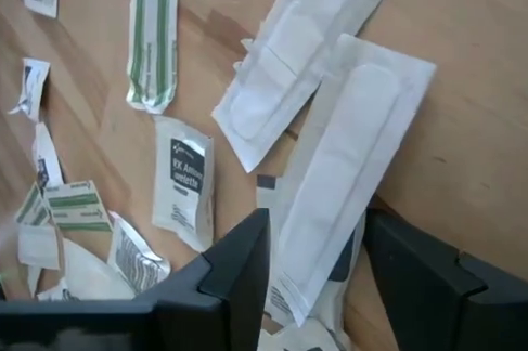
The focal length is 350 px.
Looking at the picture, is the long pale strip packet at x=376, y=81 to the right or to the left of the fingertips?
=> right
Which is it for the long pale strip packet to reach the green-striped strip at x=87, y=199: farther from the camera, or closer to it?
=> farther
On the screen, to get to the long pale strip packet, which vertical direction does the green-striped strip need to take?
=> up
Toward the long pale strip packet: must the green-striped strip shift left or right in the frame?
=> right
